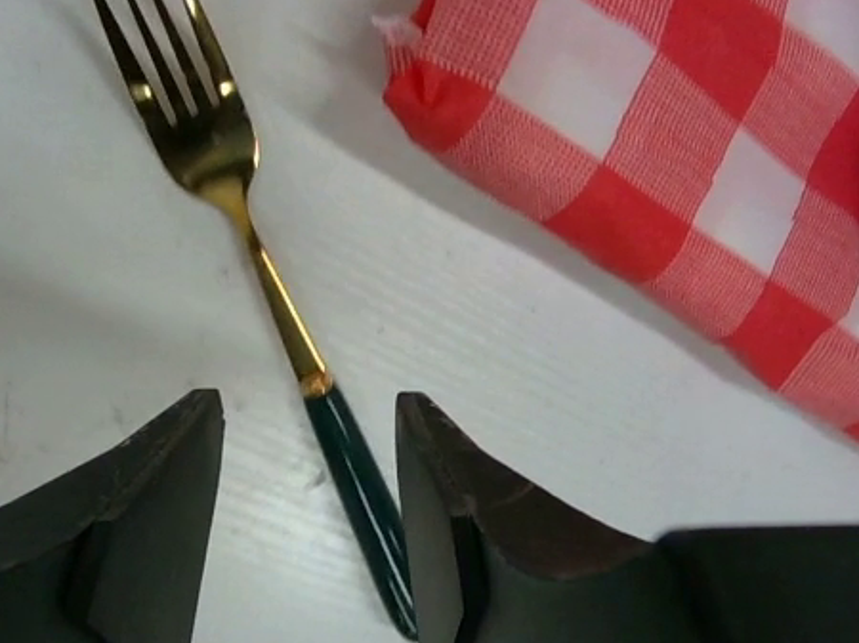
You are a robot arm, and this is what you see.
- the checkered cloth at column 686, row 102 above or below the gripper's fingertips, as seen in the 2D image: above
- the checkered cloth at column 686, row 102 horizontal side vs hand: right
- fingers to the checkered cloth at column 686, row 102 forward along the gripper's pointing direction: 64mm
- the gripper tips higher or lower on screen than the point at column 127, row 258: lower
